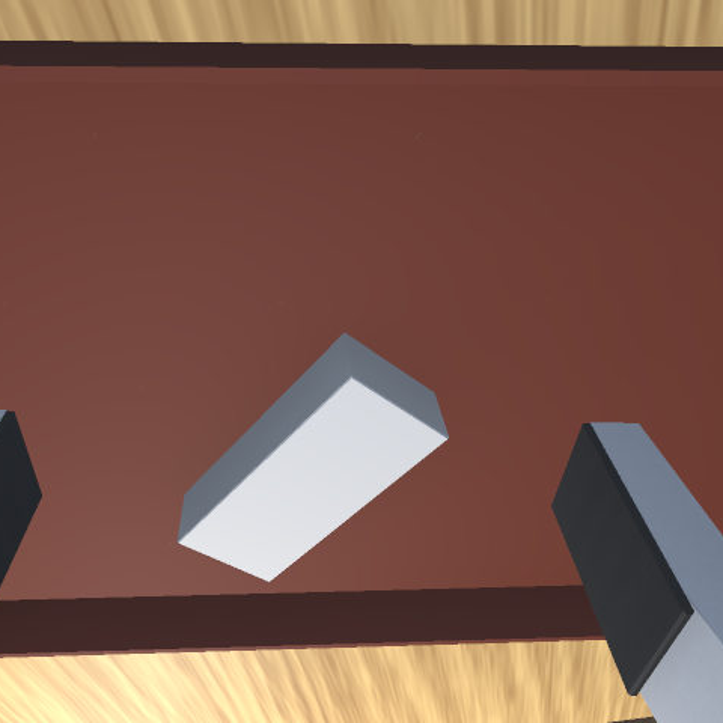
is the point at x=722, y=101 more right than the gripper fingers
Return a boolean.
true
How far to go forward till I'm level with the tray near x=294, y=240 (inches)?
2.3 in
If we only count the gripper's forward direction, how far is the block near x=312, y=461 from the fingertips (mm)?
41 mm
